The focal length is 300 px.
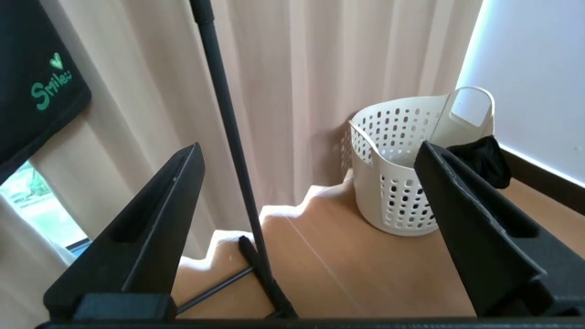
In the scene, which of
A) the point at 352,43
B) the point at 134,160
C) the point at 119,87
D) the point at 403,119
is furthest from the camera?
the point at 403,119

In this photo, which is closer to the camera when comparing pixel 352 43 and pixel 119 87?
pixel 119 87

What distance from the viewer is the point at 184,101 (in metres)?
0.706

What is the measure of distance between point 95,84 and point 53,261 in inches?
17.78

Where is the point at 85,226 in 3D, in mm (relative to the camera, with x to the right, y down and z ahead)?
(-456, 139, 668)

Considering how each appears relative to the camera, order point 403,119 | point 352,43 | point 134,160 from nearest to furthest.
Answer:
point 134,160
point 352,43
point 403,119

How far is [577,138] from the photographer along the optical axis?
936 mm

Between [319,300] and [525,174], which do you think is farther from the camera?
[525,174]

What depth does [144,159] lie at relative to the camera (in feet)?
2.202

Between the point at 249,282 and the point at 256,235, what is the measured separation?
28.5 centimetres

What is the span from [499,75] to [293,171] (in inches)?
32.29

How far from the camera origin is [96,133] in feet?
2.131

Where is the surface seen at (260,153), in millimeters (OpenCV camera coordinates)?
(-89, -33, 957)

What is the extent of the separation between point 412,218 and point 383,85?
17.48 inches

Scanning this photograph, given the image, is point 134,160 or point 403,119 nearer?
point 134,160

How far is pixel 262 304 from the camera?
856 mm

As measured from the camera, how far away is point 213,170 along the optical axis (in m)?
0.841

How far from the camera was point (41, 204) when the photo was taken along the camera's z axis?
647 mm

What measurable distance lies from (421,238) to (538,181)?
1.681 feet

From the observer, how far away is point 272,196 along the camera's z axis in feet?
3.514

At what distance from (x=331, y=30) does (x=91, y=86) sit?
22.35 inches

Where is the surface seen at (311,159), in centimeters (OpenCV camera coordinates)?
(7.8, -1.7, 105.7)

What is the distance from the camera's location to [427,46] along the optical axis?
99.9 centimetres
